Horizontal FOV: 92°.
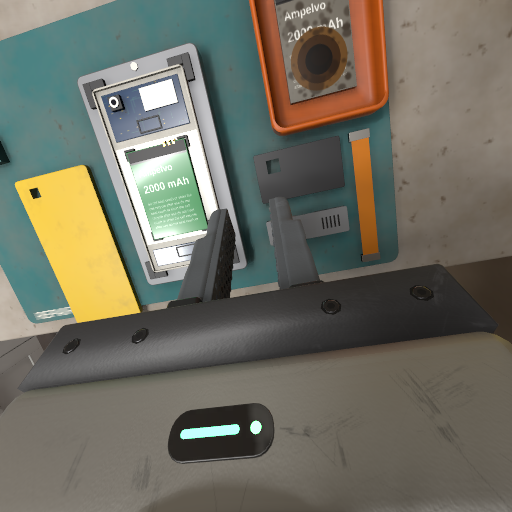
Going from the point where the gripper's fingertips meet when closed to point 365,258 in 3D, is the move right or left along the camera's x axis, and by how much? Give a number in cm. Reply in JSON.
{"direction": "right", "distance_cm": 9.1}

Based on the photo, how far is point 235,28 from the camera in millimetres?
164

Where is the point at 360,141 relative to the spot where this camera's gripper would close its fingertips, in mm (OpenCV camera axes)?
(77, -58, 24)

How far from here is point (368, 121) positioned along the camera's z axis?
0.570 ft

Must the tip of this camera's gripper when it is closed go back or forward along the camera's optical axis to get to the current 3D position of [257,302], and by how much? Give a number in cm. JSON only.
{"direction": "back", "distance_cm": 8.5}

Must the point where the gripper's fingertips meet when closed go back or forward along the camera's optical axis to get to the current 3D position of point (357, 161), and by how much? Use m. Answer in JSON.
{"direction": "forward", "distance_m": 0.027}

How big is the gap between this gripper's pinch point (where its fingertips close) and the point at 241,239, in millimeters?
43

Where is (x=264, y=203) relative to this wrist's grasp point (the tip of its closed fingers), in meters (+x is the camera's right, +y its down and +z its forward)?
(0.009, -0.017, 0.038)

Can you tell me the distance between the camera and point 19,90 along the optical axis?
0.604ft

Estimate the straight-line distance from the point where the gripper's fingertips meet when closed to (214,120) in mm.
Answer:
79

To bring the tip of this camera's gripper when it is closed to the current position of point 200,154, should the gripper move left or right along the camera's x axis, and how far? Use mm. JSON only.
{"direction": "left", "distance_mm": 37}

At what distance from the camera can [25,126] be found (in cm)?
19.1

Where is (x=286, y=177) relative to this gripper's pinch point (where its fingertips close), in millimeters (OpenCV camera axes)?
(26, -35, 32)

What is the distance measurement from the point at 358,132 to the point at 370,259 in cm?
9.5

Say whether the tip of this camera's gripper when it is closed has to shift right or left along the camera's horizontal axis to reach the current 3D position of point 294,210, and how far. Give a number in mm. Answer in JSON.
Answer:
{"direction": "right", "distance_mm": 33}

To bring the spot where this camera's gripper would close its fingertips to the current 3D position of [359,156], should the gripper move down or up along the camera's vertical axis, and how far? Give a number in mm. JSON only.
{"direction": "up", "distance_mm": 48}

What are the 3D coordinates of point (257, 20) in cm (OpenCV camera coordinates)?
(0.1, -14.2, 14.8)

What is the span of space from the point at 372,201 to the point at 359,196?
0.011 m

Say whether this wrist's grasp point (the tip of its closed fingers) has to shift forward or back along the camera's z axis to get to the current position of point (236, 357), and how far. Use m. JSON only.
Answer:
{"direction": "back", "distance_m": 0.096}
